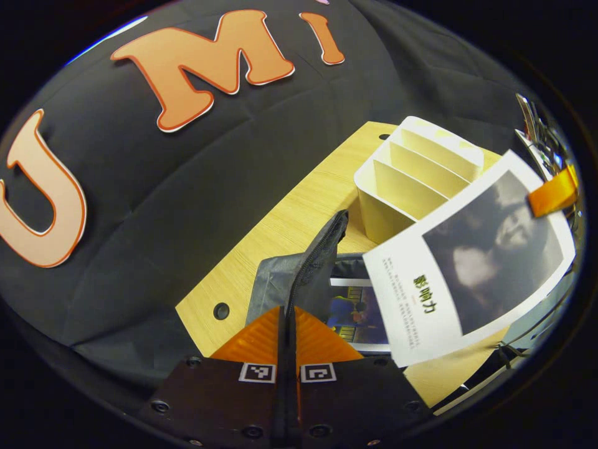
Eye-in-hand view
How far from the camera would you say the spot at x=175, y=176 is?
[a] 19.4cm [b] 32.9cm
b
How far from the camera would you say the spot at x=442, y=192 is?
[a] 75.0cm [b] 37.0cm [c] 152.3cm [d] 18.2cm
b
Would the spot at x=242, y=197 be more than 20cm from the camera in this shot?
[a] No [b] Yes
b
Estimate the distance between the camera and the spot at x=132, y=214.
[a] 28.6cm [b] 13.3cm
a
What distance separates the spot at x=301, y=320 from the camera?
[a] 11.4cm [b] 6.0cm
a
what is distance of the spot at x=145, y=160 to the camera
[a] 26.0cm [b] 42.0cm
a
